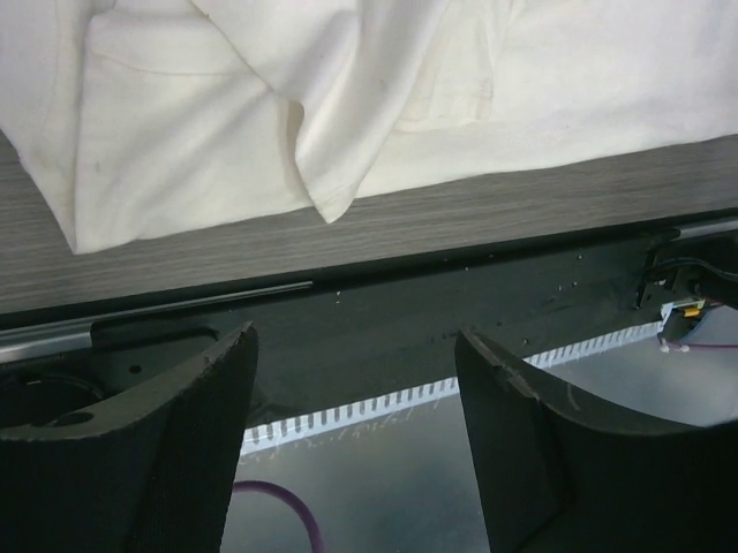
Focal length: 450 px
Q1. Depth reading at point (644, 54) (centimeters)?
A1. Around 33.4 cm

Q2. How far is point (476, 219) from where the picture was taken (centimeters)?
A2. Around 34.1 cm

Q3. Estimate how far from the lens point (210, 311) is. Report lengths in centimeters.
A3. Around 28.8 cm

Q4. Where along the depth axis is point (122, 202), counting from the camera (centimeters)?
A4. Around 23.5 cm

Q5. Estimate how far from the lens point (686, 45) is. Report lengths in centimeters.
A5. Around 34.7 cm

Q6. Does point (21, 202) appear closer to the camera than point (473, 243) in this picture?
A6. Yes

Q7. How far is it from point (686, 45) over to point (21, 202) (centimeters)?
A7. Around 46.0 cm

